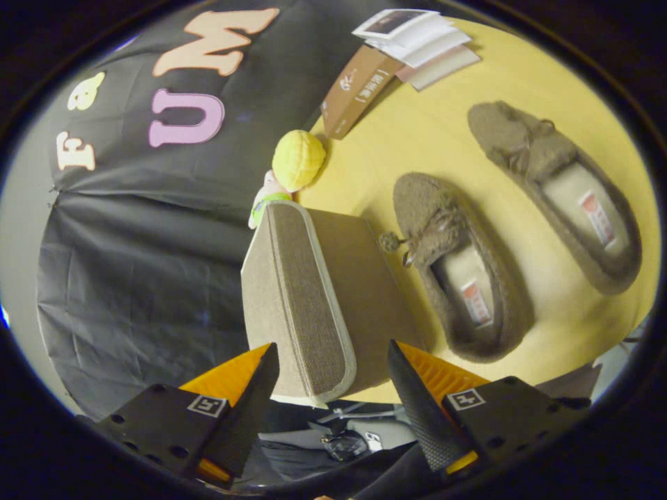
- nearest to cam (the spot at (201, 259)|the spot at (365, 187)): The spot at (365, 187)
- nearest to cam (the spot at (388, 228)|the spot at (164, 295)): The spot at (388, 228)
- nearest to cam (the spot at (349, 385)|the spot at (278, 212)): The spot at (349, 385)
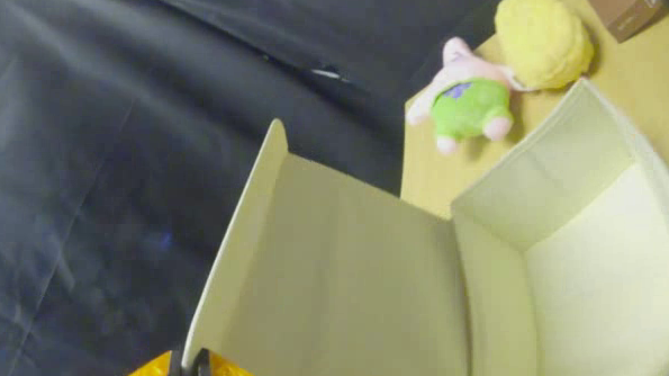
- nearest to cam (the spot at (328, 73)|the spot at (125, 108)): The spot at (125, 108)
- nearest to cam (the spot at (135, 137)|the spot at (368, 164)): The spot at (135, 137)
